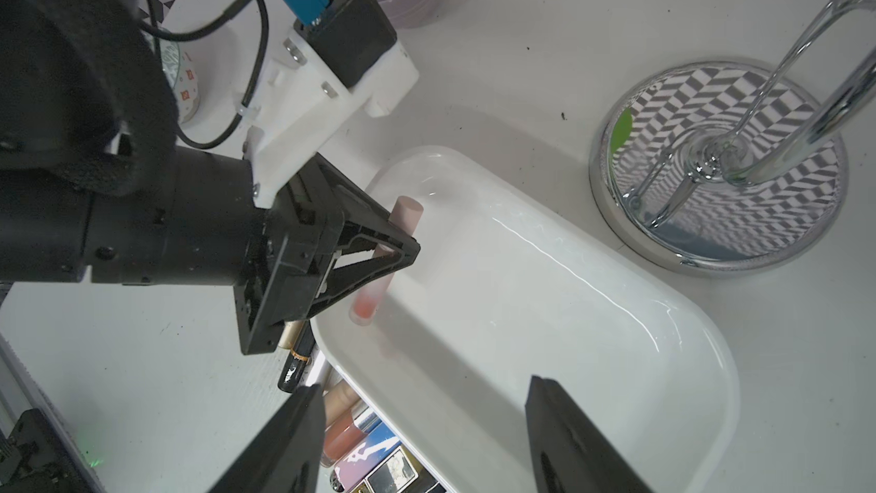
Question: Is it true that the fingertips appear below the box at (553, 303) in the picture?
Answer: Yes.

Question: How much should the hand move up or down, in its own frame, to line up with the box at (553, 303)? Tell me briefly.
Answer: It's 9.7 cm down.

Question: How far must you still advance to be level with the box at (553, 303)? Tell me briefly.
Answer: 14.2 cm or so.

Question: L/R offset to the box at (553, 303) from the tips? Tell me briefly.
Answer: Something like 10.7 cm to the right.

